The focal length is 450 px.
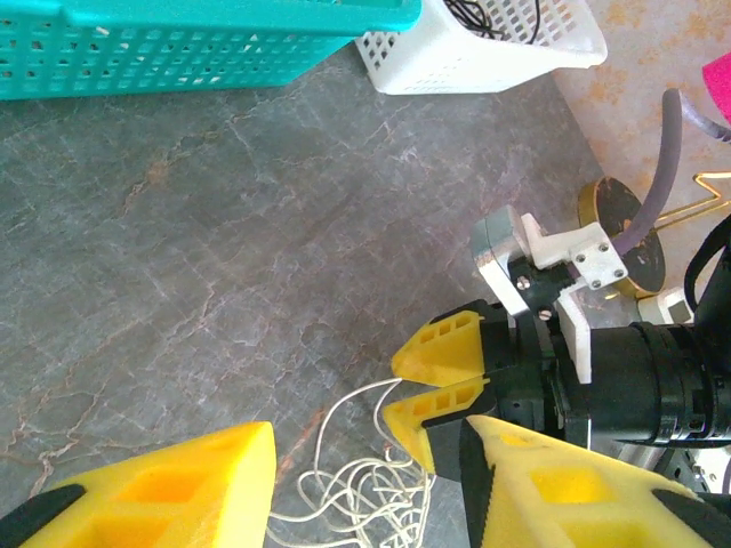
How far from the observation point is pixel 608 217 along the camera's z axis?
1.698 feet

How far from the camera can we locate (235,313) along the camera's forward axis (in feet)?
0.829

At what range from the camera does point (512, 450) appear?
0.243ft

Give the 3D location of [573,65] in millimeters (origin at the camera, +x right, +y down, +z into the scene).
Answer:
(181, -178, 377)

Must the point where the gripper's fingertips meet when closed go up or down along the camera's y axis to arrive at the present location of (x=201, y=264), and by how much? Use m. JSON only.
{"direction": "up", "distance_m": 0.041}

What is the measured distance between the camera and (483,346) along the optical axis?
26.4cm

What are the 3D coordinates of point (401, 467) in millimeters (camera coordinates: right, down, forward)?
(26, 120, 280)

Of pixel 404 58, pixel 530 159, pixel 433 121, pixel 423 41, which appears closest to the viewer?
pixel 423 41

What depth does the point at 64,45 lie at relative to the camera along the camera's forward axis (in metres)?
0.183

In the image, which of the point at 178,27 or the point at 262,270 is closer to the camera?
the point at 178,27

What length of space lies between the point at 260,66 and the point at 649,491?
279 mm

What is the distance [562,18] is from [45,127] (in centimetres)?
46.3

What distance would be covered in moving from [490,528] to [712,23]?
0.688m

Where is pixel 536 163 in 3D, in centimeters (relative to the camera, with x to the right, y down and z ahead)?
(19.8, -12.5, 50.1)

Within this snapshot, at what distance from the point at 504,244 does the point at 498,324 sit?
79 millimetres

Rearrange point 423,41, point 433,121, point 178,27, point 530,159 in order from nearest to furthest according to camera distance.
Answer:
point 178,27
point 423,41
point 433,121
point 530,159

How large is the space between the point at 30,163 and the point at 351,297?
18.9 cm

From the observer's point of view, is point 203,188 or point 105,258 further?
point 203,188

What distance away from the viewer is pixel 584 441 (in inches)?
7.53

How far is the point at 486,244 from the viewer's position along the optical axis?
0.200m

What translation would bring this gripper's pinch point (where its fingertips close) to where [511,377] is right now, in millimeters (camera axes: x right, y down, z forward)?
(70, 14, 119)

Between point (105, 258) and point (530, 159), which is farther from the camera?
point (530, 159)

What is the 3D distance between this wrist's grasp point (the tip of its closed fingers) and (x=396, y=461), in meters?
0.204

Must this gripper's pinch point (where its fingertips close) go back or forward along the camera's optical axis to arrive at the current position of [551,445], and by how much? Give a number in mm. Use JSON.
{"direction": "back", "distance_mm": 18}

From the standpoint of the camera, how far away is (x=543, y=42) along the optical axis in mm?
461

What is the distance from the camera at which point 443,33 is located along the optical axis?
28.5cm

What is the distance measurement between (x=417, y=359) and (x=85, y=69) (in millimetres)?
231
